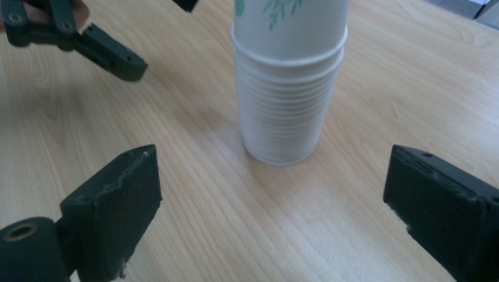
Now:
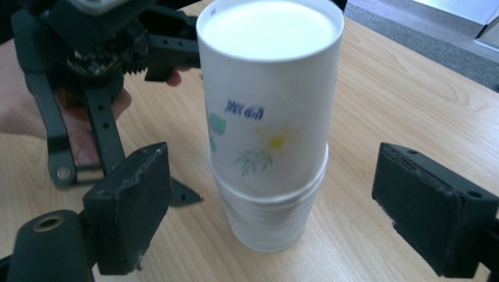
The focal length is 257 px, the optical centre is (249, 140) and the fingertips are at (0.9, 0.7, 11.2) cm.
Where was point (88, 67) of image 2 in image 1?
out of view
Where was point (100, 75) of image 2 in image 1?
out of view
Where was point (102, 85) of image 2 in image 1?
out of view
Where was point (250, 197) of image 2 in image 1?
[274, 60]
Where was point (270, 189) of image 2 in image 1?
[296, 48]
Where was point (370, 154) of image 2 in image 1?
[378, 85]
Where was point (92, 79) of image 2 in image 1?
out of view
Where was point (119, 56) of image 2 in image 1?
out of view
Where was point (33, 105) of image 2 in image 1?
out of view
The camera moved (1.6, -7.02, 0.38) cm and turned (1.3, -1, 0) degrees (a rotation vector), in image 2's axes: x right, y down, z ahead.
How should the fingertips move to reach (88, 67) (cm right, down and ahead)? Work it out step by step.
In image 1: out of view, so can't triangulate
Estimated depth ≈ 12.7 cm
Right of the camera = (x - centre x) · depth / focal length = (88 - 249) · 12.7 / 257 = -8.0 cm
Down from the camera = (y - centre y) · depth / focal length = (67 - 140) · 12.7 / 257 = -3.6 cm
From the fingertips = (right, down, depth) - fingertips = (-8.0, -3.6, 12.7) - (0.9, 0.7, 11.2) = (-8.9, -4.3, 1.5) cm
Between the fingers? no
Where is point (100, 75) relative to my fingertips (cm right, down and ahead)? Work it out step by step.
In image 1: out of view, so can't triangulate
Estimated depth ≈ 13.2 cm
Right of the camera = (x - centre x) · depth / focal length = (100 - 249) · 13.2 / 257 = -7.7 cm
Down from the camera = (y - centre y) · depth / focal length = (75 - 140) · 13.2 / 257 = -3.3 cm
From the fingertips = (right, down, depth) - fingertips = (-7.7, -3.3, 13.2) - (0.9, 0.7, 11.2) = (-8.6, -4.0, 2.0) cm
Between the fingers? no
